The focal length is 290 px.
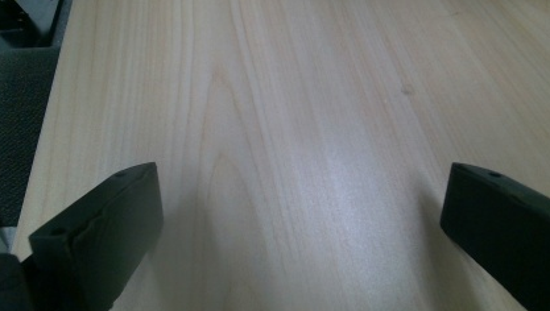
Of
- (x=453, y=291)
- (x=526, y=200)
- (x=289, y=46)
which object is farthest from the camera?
(x=289, y=46)

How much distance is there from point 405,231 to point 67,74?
152 millimetres

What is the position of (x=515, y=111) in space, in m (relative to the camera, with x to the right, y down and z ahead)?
(0.098, -0.018, 0.116)

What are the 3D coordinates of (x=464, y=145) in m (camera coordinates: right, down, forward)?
(0.073, -0.004, 0.109)

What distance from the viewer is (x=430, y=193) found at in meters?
0.100

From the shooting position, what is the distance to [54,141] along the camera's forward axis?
110 mm

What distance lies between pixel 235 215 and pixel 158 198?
27mm

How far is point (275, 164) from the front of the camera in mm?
106

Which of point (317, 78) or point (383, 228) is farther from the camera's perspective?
point (317, 78)

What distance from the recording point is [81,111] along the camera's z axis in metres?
0.117

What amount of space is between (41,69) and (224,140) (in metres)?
0.201

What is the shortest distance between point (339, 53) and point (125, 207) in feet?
0.359

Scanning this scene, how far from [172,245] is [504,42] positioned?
0.555 feet

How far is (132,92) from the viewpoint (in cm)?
12.1

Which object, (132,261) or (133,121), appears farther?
(133,121)

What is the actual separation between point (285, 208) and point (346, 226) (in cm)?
2.1

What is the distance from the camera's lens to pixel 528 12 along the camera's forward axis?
0.471 feet

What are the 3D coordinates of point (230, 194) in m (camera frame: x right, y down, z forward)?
(-0.016, 0.014, 0.100)

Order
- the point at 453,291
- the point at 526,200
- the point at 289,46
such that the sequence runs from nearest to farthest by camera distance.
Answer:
the point at 526,200, the point at 453,291, the point at 289,46

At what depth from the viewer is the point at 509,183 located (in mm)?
68

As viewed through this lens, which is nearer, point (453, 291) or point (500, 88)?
point (453, 291)

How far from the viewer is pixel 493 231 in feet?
0.223

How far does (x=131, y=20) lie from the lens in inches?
5.59
